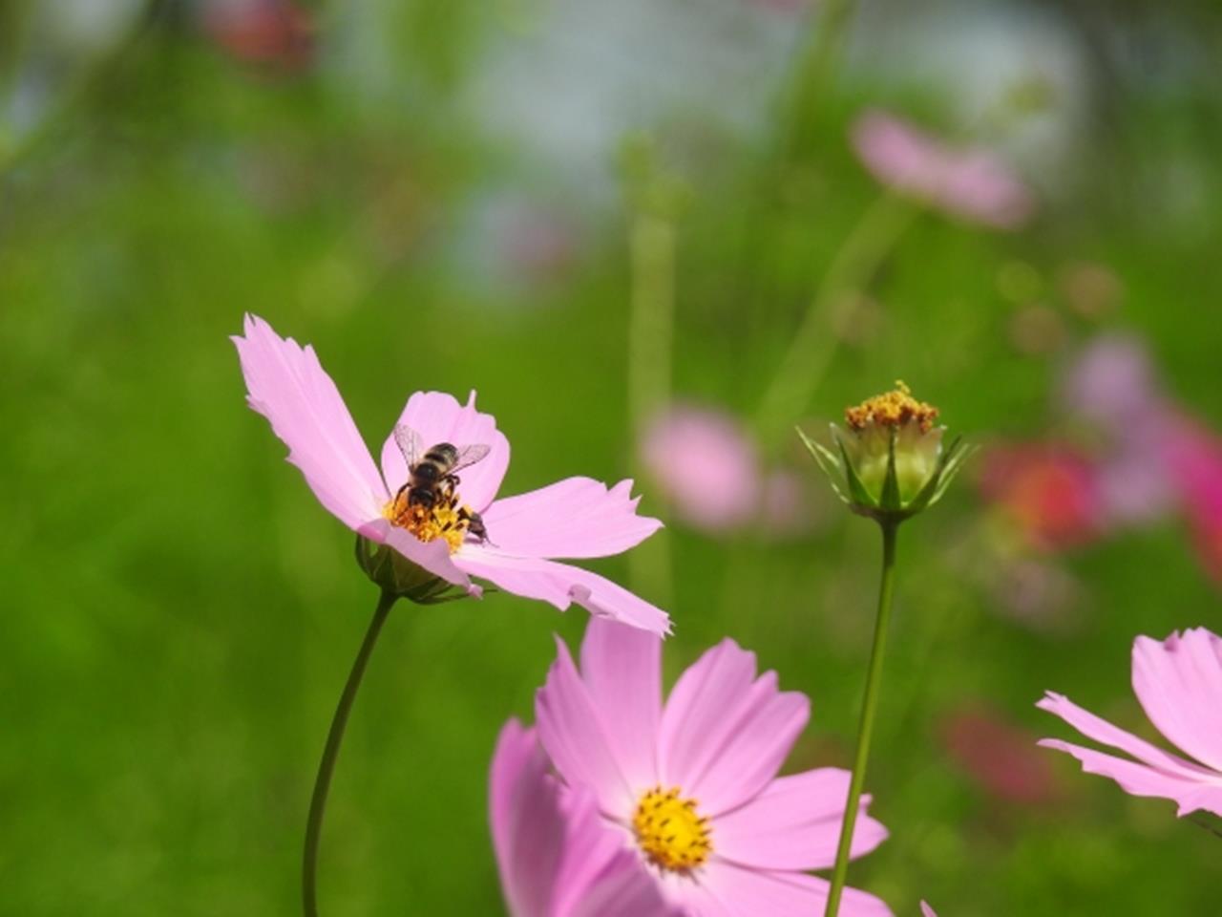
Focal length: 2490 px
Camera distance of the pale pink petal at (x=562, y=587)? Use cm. Roughly 31.3 cm
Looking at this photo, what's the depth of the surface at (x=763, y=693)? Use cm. Roughly 34.4 cm
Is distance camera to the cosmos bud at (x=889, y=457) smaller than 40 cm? Yes
